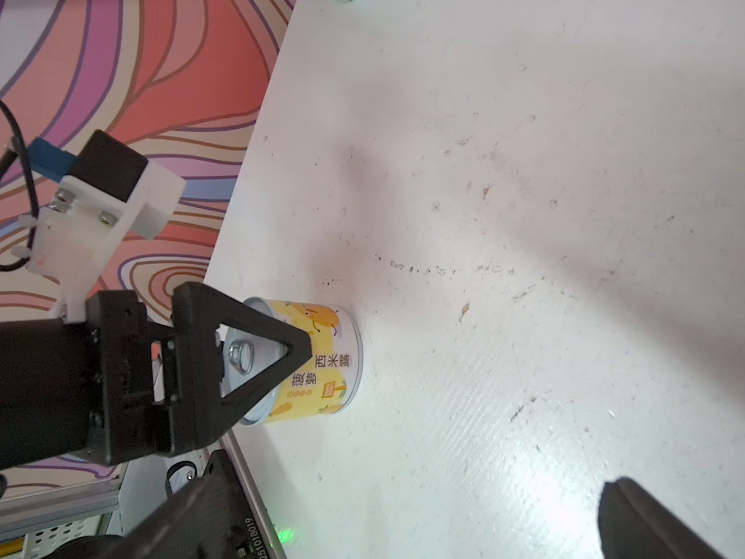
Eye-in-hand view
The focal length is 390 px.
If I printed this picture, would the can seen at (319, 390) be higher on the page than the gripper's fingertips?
yes
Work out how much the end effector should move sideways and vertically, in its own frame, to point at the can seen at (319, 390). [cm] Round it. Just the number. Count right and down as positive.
[-6, 8]
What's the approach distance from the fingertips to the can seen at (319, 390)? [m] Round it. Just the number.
0.13
